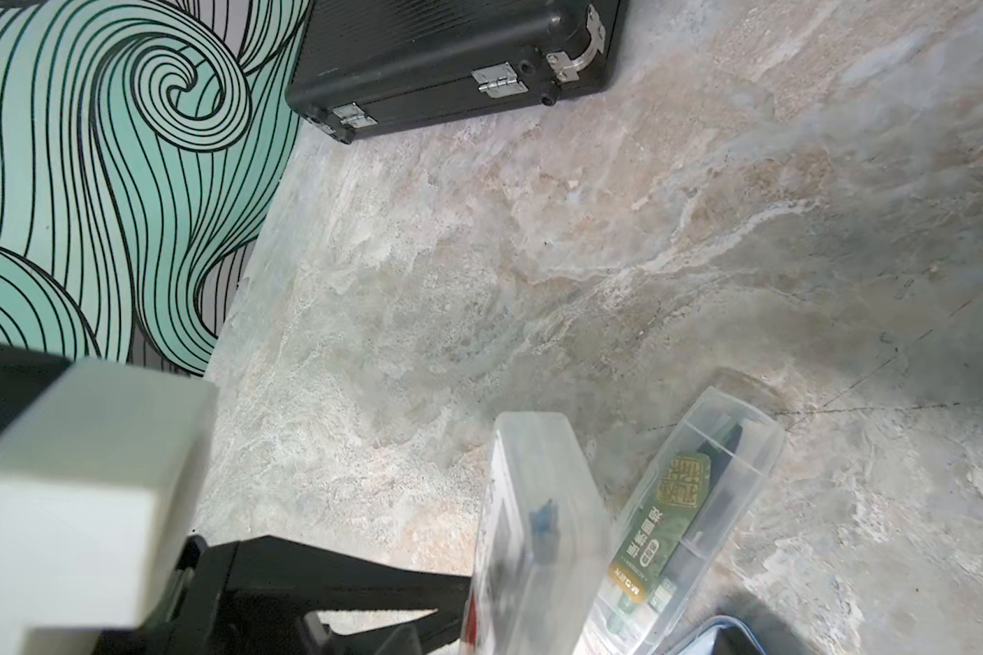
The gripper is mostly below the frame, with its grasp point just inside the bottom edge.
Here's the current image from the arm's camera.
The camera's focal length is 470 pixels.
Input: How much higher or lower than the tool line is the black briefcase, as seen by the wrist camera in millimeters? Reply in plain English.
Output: In the wrist view, the vertical jog that puts the tool tip in line with the black briefcase is 136 mm up.
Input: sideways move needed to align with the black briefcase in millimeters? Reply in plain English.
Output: The left-right offset of the black briefcase with respect to the end effector is 93 mm left.
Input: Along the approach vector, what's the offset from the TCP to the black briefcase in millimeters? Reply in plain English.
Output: The approach depth from the fingertips to the black briefcase is about 317 mm.
